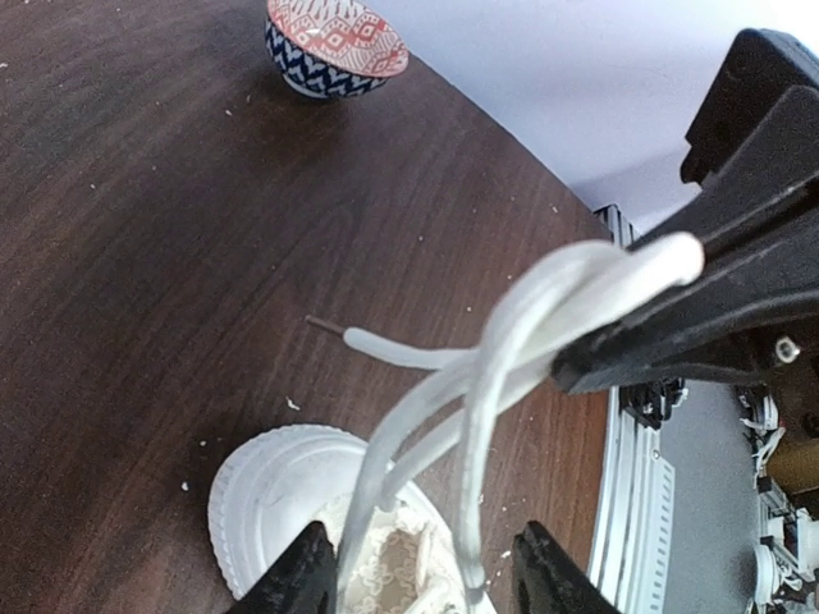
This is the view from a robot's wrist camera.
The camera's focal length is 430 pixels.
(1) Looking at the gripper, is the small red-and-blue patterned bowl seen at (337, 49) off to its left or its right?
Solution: left
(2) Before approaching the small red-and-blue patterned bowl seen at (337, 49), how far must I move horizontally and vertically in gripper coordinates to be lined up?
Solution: left by 75 millimetres and up by 167 millimetres
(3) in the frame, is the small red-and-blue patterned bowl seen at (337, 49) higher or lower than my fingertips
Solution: higher
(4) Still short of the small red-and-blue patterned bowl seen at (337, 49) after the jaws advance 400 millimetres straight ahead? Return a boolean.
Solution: false
